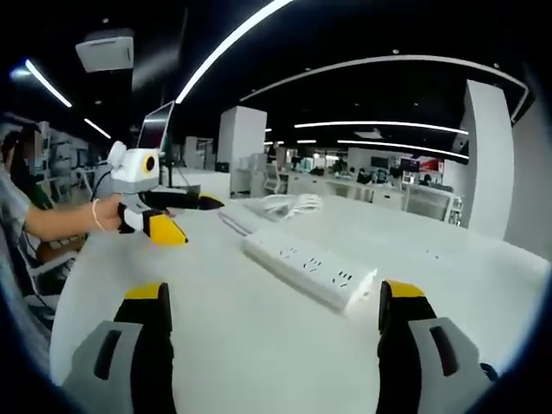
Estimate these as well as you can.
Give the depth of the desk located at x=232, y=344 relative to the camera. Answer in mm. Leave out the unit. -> 120
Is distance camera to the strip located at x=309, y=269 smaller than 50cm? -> yes
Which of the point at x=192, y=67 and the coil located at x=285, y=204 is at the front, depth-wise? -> coil located at x=285, y=204
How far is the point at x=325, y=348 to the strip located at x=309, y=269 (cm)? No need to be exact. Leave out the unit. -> 10
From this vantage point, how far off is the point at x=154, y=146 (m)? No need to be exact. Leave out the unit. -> 0.66
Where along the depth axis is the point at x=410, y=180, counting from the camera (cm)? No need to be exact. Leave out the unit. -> 377
